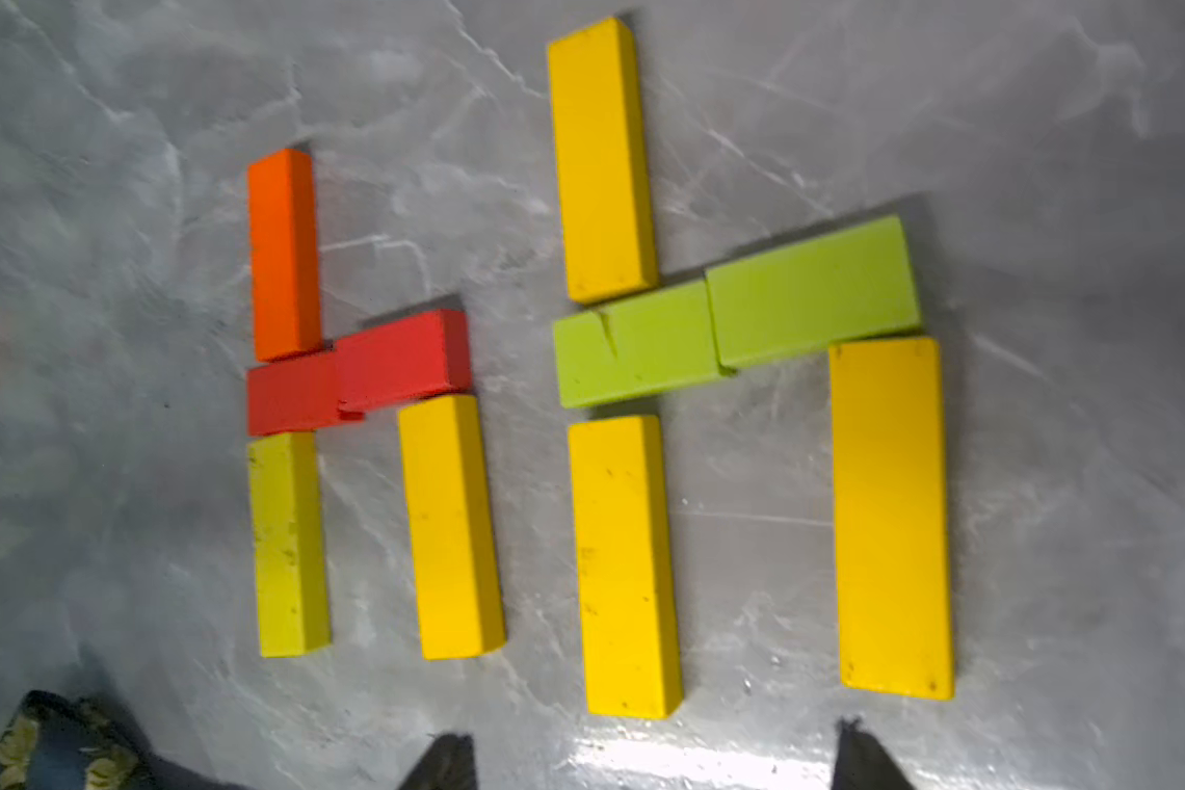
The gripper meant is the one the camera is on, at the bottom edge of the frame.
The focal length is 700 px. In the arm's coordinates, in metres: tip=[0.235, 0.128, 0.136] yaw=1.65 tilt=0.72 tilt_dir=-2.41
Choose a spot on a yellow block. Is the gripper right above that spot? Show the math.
Yellow block: at (895, 626)
Where the gripper would land: (830, 603)
Offset right in the picture ≈ 0.018 m
Offset up in the picture ≈ -0.004 m
Picture right, in the arm's axes = (cos(yaw), sin(yaw)) = (cos(1.65), sin(1.65)) = (-0.079, 0.997)
Picture up, in the arm's axes = (-sin(yaw), cos(yaw)) = (-0.997, -0.079)
Move = offset right · picture right + offset up · picture up = 0.018 · (-0.079, 0.997) + (-0.004) · (-0.997, -0.079) = (0.003, 0.018) m
New position = tip + move = (0.235, 0.128) + (0.003, 0.018) = (0.238, 0.146) m
Distance to move = √(0.003² + 0.018²) = 0.018 m
Lined up (within 0.02 m)? 0.018 < 0.02, so yes
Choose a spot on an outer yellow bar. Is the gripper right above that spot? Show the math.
Outer yellow bar: at (445, 482)
Where the gripper would land: (830, 603)
Offset right in the picture ≈ -0.140 m
Offset up in the picture ≈ 0.027 m
Picture right, in the arm's axes = (cos(yaw), sin(yaw)) = (cos(1.65), sin(1.65)) = (-0.079, 0.997)
Picture up, in the arm's axes = (-sin(yaw), cos(yaw)) = (-0.997, -0.079)
Move = offset right · picture right + offset up · picture up = -0.140 · (-0.079, 0.997) + 0.027 · (-0.997, -0.079) = (-0.016, -0.142) m
New position = tip + move = (0.235, 0.128) + (-0.016, -0.142) = (0.219, -0.014) m
Distance to move = √((-0.016)² + (-0.142)²) = 0.143 m
Lined up (within 0.02 m)? 0.143 ≥ 0.02, so no
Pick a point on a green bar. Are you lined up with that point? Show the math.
Green bar: at (825, 292)
Where the gripper would land: (830, 603)
Offset right in the picture ≈ 0.001 m
Offset up in the picture ≈ 0.083 m
Picture right, in the arm's axes = (cos(yaw), sin(yaw)) = (cos(1.65), sin(1.65)) = (-0.079, 0.997)
Picture up, in the arm's axes = (-sin(yaw), cos(yaw)) = (-0.997, -0.079)
Move = offset right · picture right + offset up · picture up = 0.001 · (-0.079, 0.997) + 0.083 · (-0.997, -0.079) = (-0.083, -0.006) m
New position = tip + move = (0.235, 0.128) + (-0.083, -0.006) = (0.152, 0.122) m
Distance to move = √((-0.083)² + (-0.006)²) = 0.083 m
Lined up (within 0.02 m)? 0.083 ≥ 0.02, so no
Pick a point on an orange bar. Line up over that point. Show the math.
Orange bar: at (279, 179)
Where the gripper would land: (830, 603)
Offset right in the picture ≈ -0.242 m
Offset up in the picture ≈ 0.152 m
Picture right, in the arm's axes = (cos(yaw), sin(yaw)) = (cos(1.65), sin(1.65)) = (-0.079, 0.997)
Picture up, in the arm's axes = (-sin(yaw), cos(yaw)) = (-0.997, -0.079)
Move = offset right · picture right + offset up · picture up = -0.242 · (-0.079, 0.997) + 0.152 · (-0.997, -0.079) = (-0.132, -0.253) m
New position = tip + move = (0.235, 0.128) + (-0.132, -0.253) = (0.103, -0.125) m
Distance to move = √((-0.132)² + (-0.253)²) = 0.285 m
Already lined up (within 0.02 m)? 0.285 ≥ 0.02, so no
